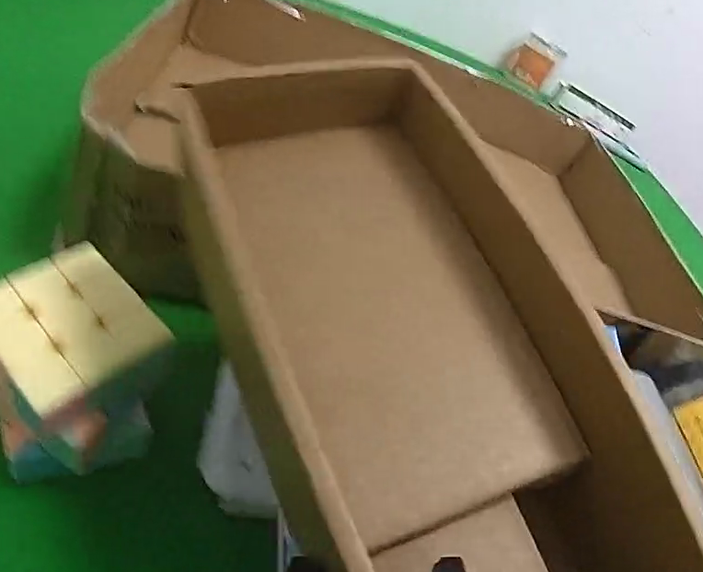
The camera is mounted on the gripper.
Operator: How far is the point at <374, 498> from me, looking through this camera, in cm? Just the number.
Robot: 12.6
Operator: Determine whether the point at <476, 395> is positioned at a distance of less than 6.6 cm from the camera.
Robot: nope
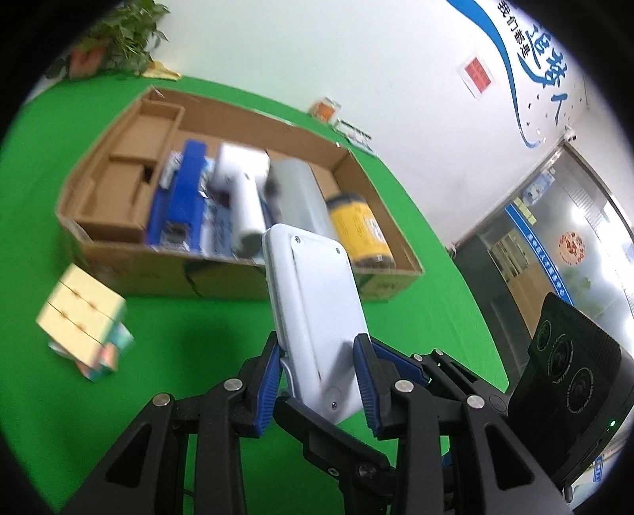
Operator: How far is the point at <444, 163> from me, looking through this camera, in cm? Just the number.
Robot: 125.0
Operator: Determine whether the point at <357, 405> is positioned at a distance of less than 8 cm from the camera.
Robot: nope
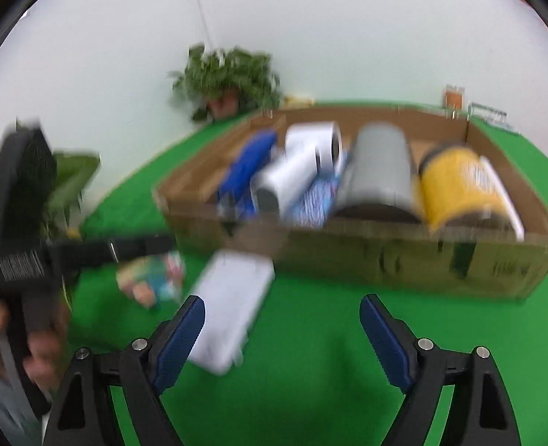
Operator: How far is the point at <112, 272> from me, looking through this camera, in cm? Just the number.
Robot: 23.6
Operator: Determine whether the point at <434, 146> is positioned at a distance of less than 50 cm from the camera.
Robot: yep
